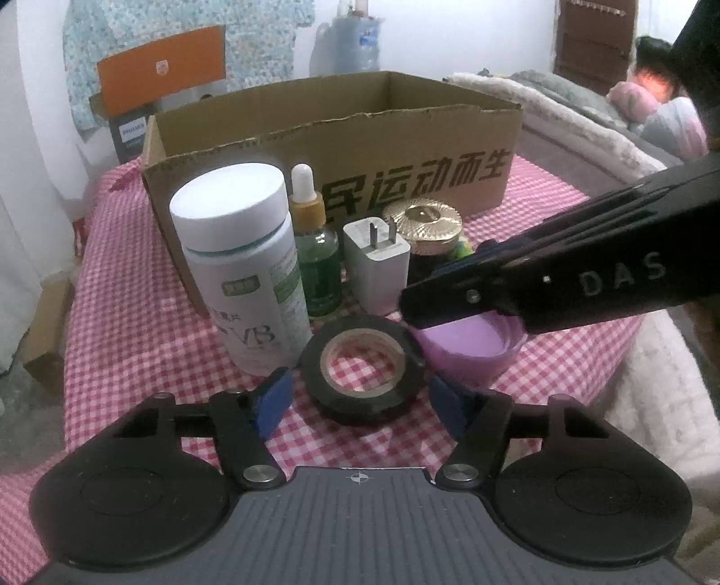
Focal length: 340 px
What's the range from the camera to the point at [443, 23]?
1576 mm.
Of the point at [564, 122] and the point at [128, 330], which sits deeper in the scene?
The point at [564, 122].
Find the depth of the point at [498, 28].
1723 mm.
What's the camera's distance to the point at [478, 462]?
64 mm.
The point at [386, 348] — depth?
185 mm.
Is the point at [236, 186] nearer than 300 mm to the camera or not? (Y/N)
Y.
